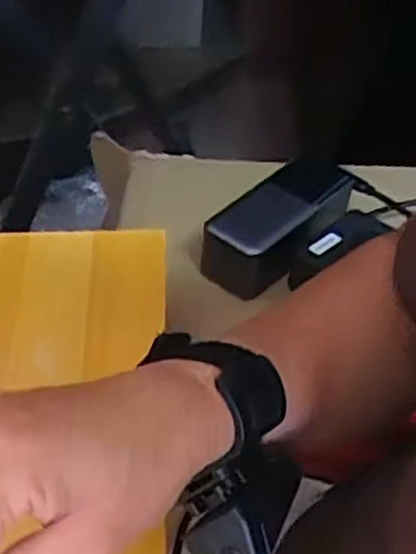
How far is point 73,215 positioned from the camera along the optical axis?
1.245m

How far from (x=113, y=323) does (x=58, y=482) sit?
0.298m

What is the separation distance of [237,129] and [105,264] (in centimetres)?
94.7

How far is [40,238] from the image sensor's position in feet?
1.624

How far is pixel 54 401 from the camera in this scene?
0.251m

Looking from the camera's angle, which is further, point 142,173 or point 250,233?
point 142,173

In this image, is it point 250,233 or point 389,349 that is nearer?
point 389,349

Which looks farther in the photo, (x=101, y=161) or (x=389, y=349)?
(x=101, y=161)

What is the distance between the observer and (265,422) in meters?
0.287

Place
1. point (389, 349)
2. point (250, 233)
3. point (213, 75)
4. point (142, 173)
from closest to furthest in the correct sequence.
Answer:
point (389, 349)
point (250, 233)
point (142, 173)
point (213, 75)

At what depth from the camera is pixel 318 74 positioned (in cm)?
129.2

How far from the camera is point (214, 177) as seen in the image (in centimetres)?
70.5

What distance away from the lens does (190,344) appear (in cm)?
31.8

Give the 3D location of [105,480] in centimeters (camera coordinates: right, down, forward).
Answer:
(-3.5, 7.0, 23.4)

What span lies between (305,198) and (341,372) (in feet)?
0.901

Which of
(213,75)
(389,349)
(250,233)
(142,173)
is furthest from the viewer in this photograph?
(213,75)

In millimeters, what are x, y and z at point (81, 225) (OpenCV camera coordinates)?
(-225, -87, 1254)

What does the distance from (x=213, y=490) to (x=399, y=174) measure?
44.7cm

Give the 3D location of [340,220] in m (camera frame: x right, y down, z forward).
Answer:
(0.100, -0.040, 0.583)

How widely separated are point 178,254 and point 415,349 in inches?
11.12

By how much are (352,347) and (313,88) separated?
3.450ft

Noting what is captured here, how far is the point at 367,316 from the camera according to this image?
342 mm

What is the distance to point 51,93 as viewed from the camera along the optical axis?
4.418 feet
